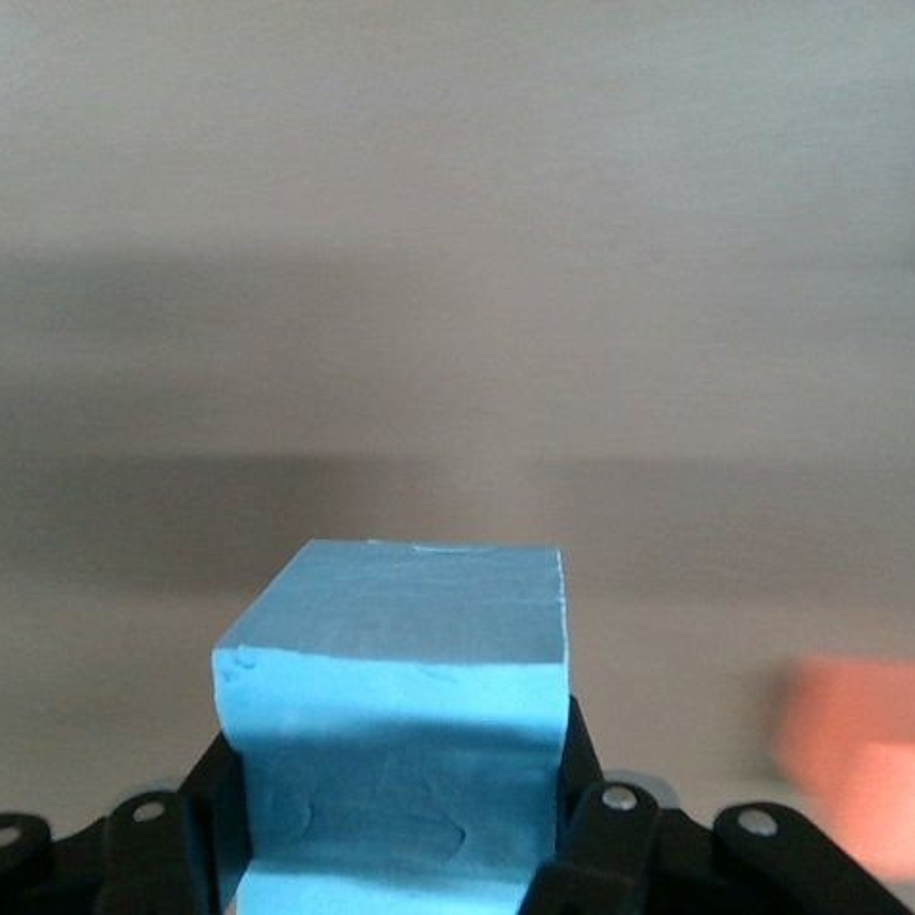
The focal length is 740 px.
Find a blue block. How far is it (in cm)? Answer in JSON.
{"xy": [395, 696], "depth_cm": 12.2}
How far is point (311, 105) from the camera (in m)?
0.255
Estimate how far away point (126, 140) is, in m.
0.260
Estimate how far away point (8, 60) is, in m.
0.252
